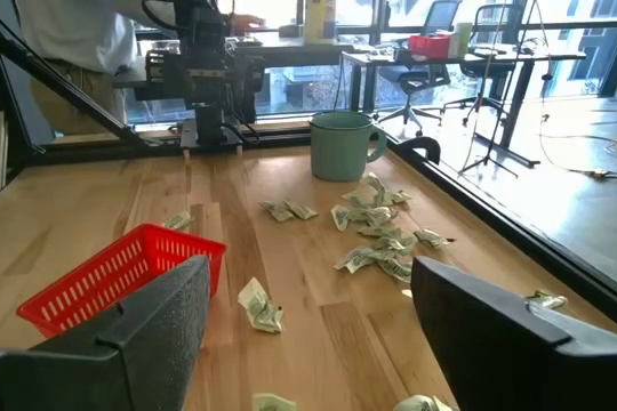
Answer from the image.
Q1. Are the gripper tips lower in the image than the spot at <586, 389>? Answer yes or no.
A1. No

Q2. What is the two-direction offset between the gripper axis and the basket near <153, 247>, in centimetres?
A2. Left 15 cm, down 13 cm

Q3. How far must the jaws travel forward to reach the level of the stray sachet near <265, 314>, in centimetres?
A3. ~22 cm

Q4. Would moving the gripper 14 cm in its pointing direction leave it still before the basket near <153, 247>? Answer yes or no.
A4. Yes

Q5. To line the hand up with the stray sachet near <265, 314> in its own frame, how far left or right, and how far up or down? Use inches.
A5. Left 1 in, down 7 in

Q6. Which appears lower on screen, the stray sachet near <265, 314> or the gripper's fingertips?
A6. The stray sachet near <265, 314>

